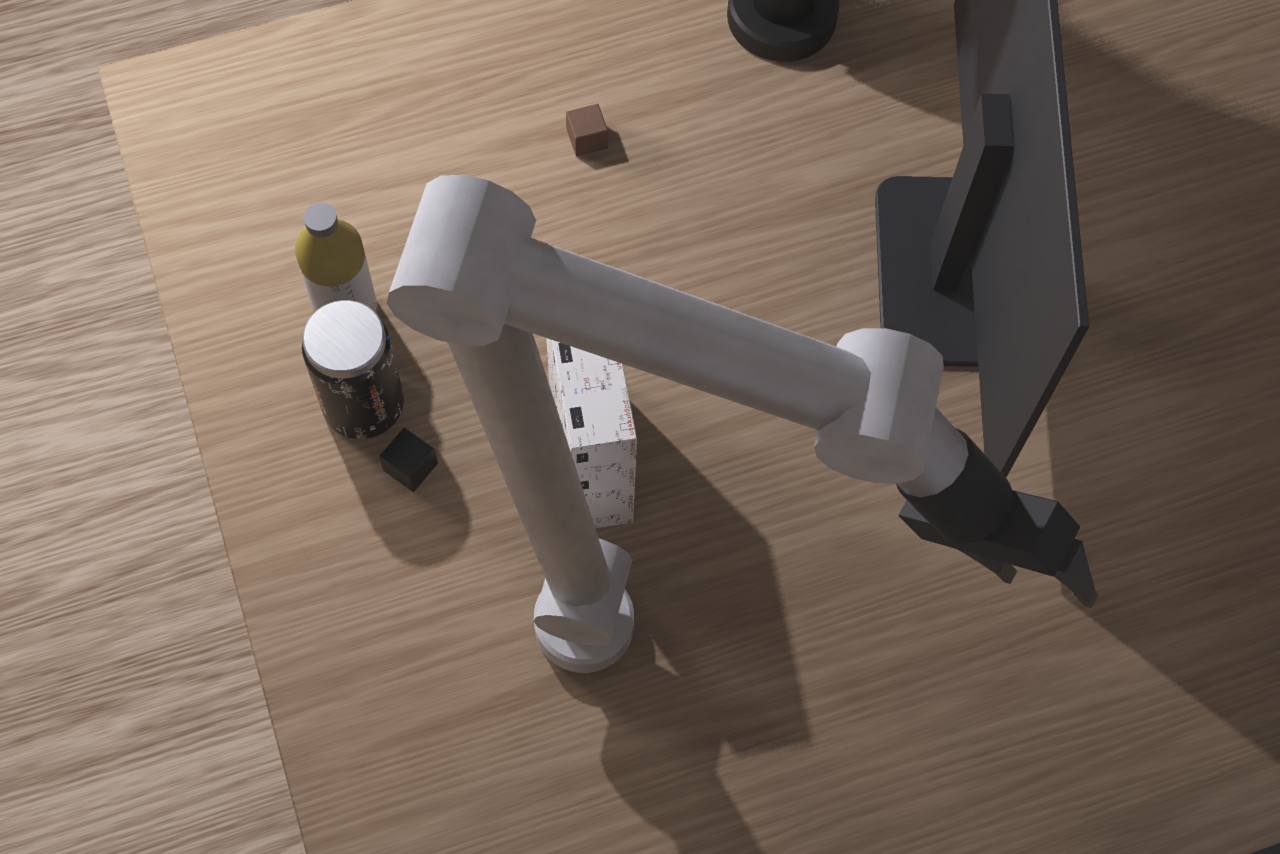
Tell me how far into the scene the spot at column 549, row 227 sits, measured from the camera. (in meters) 1.85 m
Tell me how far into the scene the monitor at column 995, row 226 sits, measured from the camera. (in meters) 1.65 m
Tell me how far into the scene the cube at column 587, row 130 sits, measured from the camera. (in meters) 1.86 m
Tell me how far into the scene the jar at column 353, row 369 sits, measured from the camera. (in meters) 1.61 m
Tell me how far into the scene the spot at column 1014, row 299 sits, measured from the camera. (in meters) 1.56 m
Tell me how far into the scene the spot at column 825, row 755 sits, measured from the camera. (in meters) 1.63 m
